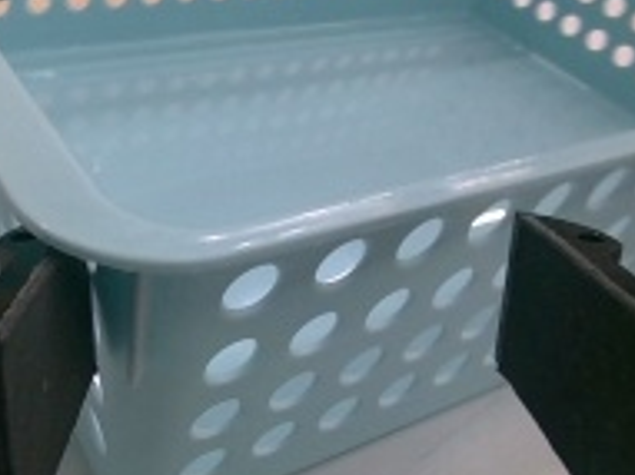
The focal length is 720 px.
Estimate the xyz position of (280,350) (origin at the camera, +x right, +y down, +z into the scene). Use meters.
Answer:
(-0.006, 0.018, 0.113)

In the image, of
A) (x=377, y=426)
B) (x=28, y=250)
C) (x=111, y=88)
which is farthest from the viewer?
(x=111, y=88)

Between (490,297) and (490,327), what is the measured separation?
17 millimetres

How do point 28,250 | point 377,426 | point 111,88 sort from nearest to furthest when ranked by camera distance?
point 28,250 < point 377,426 < point 111,88

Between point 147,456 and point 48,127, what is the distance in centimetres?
5.6

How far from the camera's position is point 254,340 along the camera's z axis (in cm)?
10.4

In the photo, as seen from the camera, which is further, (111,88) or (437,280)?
(111,88)

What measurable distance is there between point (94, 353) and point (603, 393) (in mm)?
62

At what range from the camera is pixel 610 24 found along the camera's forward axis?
34.8 cm

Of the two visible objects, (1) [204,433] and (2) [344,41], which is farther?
(2) [344,41]

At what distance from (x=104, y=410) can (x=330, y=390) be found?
1.82 inches

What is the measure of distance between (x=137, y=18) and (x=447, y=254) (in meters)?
0.217

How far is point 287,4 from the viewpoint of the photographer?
1.092 ft

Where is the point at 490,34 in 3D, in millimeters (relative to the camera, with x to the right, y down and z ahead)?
(87, -104, 386)

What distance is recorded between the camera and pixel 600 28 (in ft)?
1.153

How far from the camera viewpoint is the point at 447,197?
0.345 feet

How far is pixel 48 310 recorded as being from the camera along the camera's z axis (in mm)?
77

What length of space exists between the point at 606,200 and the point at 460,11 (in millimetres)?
261

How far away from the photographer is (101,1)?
0.927 ft

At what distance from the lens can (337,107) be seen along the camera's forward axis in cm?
29.4

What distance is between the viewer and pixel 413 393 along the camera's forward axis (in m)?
0.173

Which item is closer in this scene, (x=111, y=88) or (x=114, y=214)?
(x=114, y=214)

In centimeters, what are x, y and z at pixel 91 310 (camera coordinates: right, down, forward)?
(-2.9, 0.9, 9.0)
